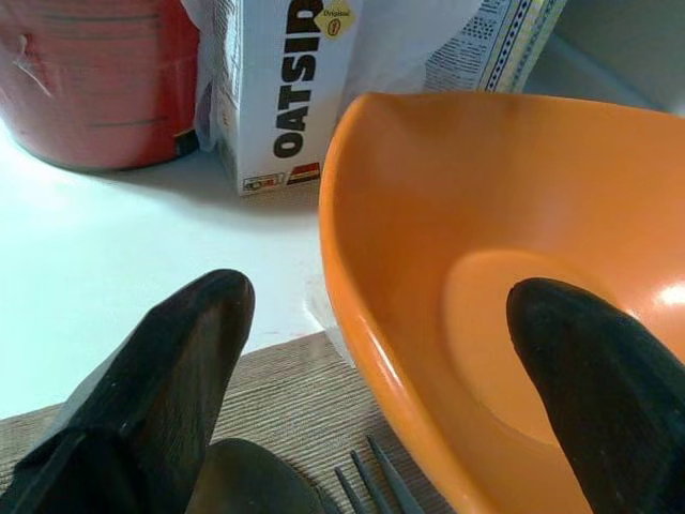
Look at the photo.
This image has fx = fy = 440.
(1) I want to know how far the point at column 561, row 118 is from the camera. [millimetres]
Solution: 185 mm
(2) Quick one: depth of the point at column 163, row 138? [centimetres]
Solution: 19.6 cm
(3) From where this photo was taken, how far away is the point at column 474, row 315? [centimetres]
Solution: 17.6 cm
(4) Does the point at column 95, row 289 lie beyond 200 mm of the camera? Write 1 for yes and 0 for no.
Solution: 0
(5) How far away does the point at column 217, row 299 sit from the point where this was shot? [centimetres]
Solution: 8.4 cm
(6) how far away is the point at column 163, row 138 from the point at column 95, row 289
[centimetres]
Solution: 7.6 cm
